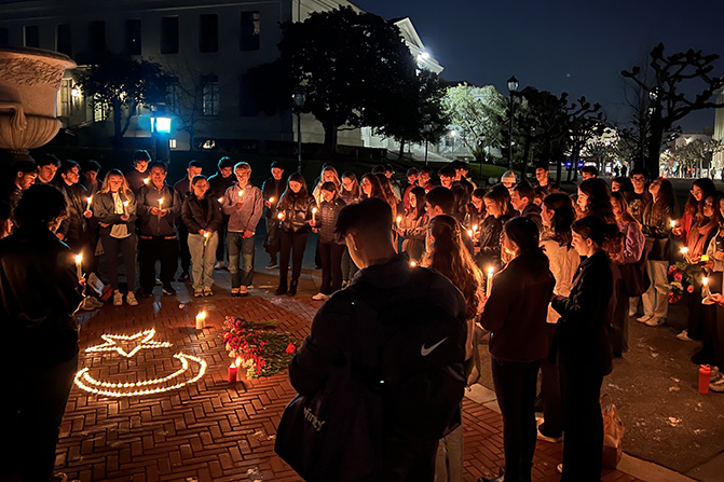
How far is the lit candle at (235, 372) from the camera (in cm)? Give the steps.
Edge pixels: (235, 358), (232, 383)
Actual span ~ 26.4 cm
Span in the image = sqrt((235 - 232)**2 + (383 - 358)**2) = 25 px
Focal length ~ 600 px
Depth = focal length * actual span / span in the image = 600 * 26.4 / 25 = 633.6 cm
